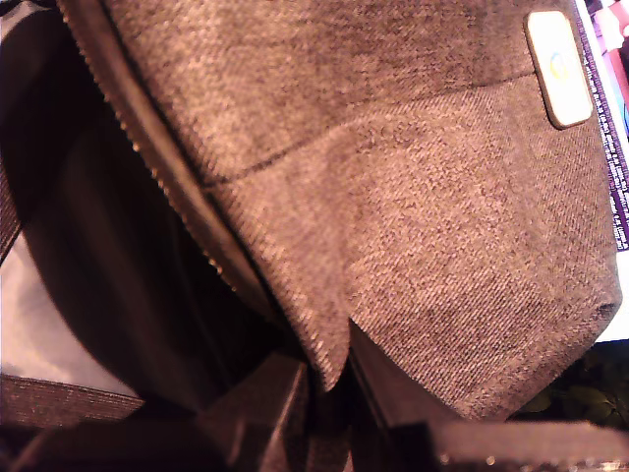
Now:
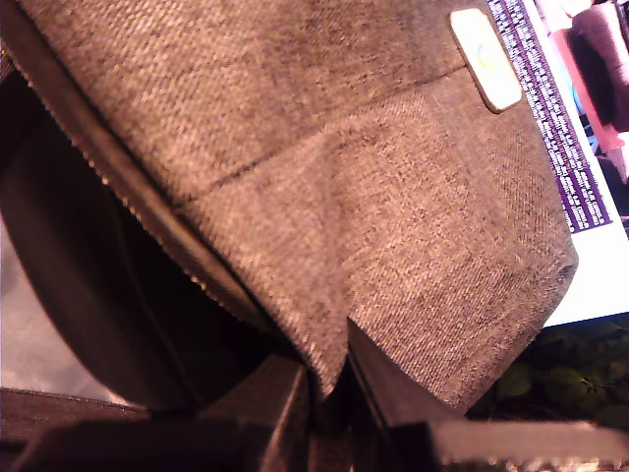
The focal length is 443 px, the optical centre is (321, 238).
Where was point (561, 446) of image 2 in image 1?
on the gripper
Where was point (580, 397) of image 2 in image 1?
[603, 418]
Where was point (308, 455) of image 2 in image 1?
on the gripper
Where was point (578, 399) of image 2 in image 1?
[599, 420]
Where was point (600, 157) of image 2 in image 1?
out of view
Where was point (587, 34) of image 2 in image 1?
out of view
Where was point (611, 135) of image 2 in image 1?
out of view
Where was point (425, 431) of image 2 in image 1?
on the gripper
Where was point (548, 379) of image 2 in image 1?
[569, 398]
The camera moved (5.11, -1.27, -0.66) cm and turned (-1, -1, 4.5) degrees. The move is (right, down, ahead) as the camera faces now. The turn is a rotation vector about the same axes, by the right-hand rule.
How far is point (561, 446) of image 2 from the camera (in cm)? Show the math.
Match in image 1: it moves with the camera, so can't triangulate
Depth by eye ≈ 5.3 cm
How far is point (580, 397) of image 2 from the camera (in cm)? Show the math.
Match in image 1: (603, 418)
Lens distortion: small
Corrected for the turn = (603, 418) rotated by (1, 1, -4.5) degrees = (625, 388)
Disparity in x = 625 - 580 = 45 px
Pixels from centre = 625 - 321 = 304 px
Depth = (focal length * move right - pixels from centre * move ahead) / disparity = (443 * 5.11 - 304 * (-0.66)) / 45 = (2263.73 - (-200.64)) / 45 = 2464.37 / 45 = 54.8 cm
